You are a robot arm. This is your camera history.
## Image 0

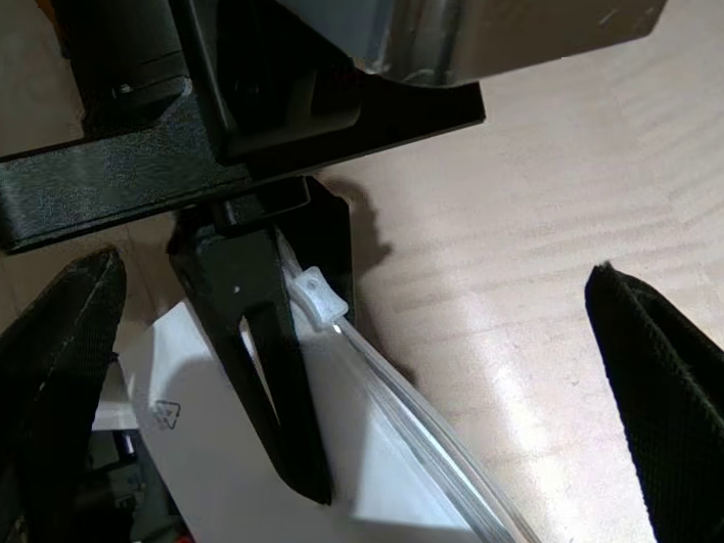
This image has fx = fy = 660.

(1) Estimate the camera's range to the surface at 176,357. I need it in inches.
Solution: 6.9 inches
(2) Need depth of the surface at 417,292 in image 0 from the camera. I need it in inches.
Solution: 11.5 inches
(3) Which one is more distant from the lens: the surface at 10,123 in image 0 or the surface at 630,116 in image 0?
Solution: The surface at 10,123 in image 0
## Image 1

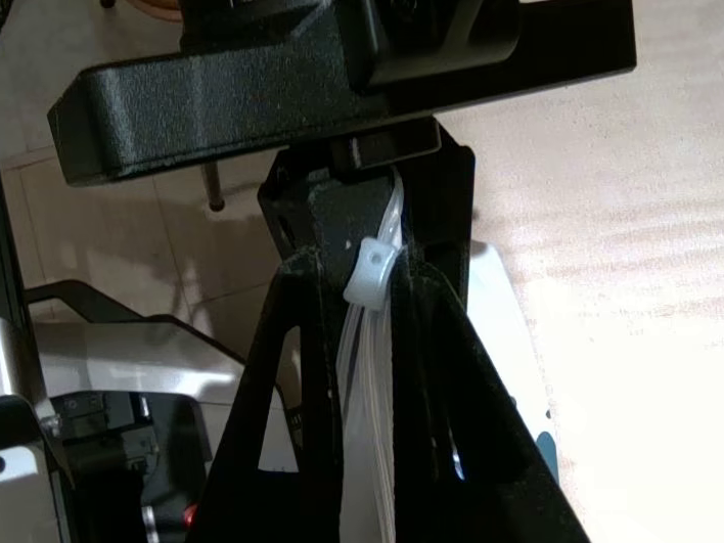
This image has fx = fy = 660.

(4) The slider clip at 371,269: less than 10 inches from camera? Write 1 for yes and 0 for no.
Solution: 1
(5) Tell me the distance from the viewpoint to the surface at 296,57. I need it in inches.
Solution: 4.7 inches
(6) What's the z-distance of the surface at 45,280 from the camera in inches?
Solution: 43.2 inches
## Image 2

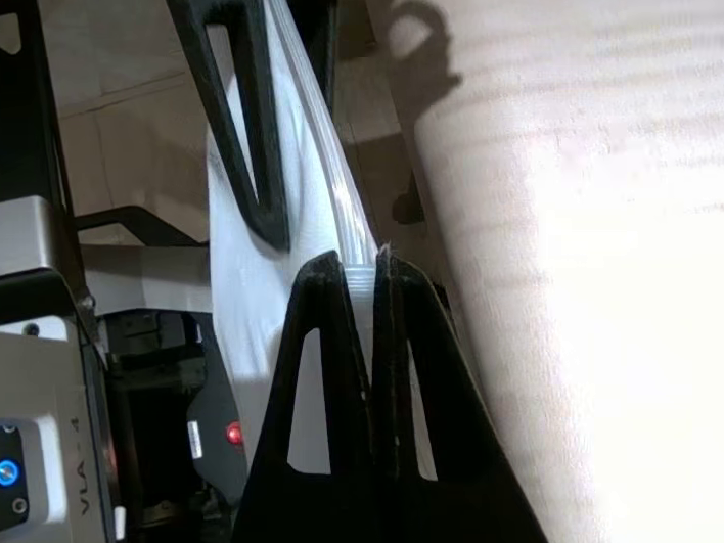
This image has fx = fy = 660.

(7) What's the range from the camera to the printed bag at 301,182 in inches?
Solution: 5.9 inches
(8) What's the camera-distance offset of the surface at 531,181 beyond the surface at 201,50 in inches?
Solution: 3.9 inches
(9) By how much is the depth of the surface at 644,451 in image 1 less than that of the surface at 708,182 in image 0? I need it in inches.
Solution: 2.3 inches
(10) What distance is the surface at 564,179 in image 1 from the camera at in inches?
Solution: 10.8 inches
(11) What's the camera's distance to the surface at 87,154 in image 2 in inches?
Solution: 47.5 inches
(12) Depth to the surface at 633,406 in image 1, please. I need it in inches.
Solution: 9.9 inches
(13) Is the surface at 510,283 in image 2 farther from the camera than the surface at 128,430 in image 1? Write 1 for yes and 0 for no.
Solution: 0
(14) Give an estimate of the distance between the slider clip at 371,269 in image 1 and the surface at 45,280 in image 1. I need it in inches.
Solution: 43.8 inches
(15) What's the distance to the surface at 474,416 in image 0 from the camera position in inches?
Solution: 10.8 inches
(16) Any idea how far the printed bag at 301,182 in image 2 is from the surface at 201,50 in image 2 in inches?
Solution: 1.5 inches
